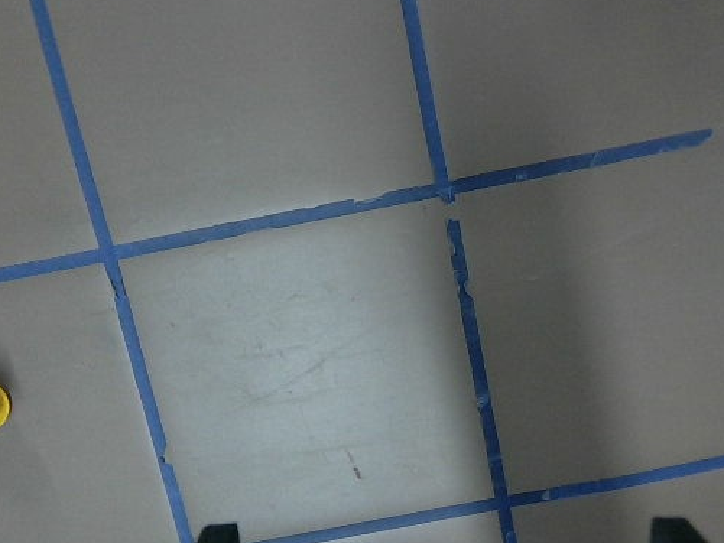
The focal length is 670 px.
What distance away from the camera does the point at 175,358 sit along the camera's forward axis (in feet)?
1.595

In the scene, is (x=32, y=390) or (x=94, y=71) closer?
(x=94, y=71)

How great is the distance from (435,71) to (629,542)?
375mm

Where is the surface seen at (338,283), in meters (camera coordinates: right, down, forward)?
(-0.016, 0.009, 0.474)

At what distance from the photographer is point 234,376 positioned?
48.7 centimetres

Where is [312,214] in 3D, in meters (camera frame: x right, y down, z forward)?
(-0.034, -0.039, 0.467)

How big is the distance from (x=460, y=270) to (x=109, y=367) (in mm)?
262

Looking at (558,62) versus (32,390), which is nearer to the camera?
(558,62)

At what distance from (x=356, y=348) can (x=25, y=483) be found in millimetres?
269

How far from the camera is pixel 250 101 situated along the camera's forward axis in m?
0.457

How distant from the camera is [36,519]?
0.509m

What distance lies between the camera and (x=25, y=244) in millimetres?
477

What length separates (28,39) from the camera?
17.96 inches

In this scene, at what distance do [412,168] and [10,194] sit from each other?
277mm

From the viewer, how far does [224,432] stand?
1.619 ft

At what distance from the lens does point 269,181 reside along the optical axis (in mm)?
464

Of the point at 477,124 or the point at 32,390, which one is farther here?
the point at 32,390

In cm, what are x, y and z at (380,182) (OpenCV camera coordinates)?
(1.3, -6.1, 46.2)

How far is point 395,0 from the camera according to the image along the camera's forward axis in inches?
17.47

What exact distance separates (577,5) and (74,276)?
0.389m

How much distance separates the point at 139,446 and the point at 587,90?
15.98 inches
